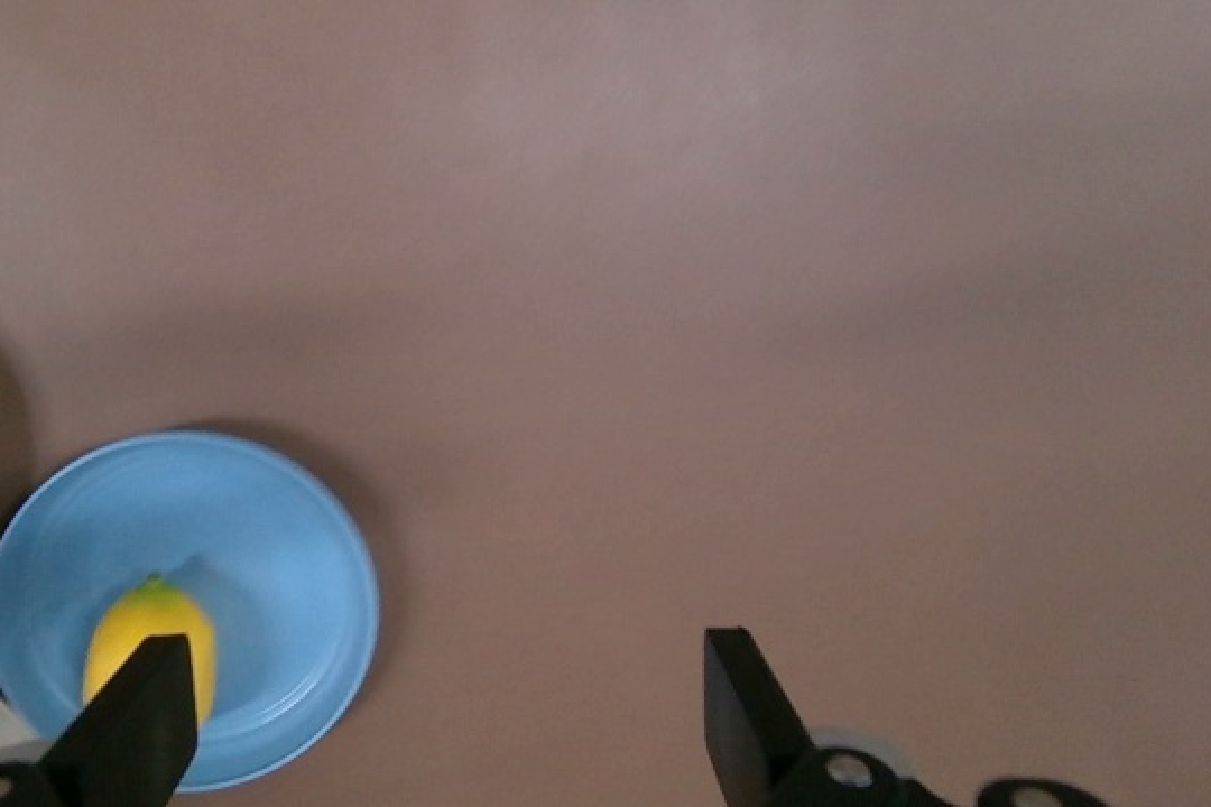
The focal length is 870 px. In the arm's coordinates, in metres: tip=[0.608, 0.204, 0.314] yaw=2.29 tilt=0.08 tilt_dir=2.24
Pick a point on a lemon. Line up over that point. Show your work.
Lemon: at (146, 613)
Going straight down, the gripper lands at: (438, 368)
Offset right in the picture ≈ -0.148 m
Offset up in the picture ≈ -0.111 m
Picture right, in the arm's axes = (cos(yaw), sin(yaw)) = (cos(2.29), sin(2.29)) = (-0.659, 0.752)
Picture up, in the arm's axes = (-sin(yaw), cos(yaw)) = (-0.752, -0.659)
Move = offset right × picture right + offset up × picture up = -0.148 × (-0.659, 0.752) + (-0.111) × (-0.752, -0.659) = (0.181, -0.038) m
Target = tip + move = (0.608, 0.204) + (0.181, -0.038) = (0.789, 0.166) m
Distance to move = √(0.181² + (-0.038)²) = 0.185 m
Lined up already (within 0.02 m)? 0.185 ≥ 0.02, so no
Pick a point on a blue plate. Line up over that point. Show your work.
Blue plate: at (270, 548)
Going straight down, the gripper lands at: (438, 368)
Offset right in the picture ≈ -0.092 m
Offset up in the picture ≈ -0.093 m
Picture right, in the arm's axes = (cos(yaw), sin(yaw)) = (cos(2.29), sin(2.29)) = (-0.659, 0.752)
Picture up, in the arm's axes = (-sin(yaw), cos(yaw)) = (-0.752, -0.659)
Move = offset right × picture right + offset up × picture up = -0.092 × (-0.659, 0.752) + (-0.093) × (-0.752, -0.659) = (0.131, -0.008) m
Target = tip + move = (0.608, 0.204) + (0.131, -0.008) = (0.739, 0.196) m
Distance to move = √(0.131² + (-0.008)²) = 0.131 m
Lined up already (within 0.02 m)? 0.131 ≥ 0.02, so no
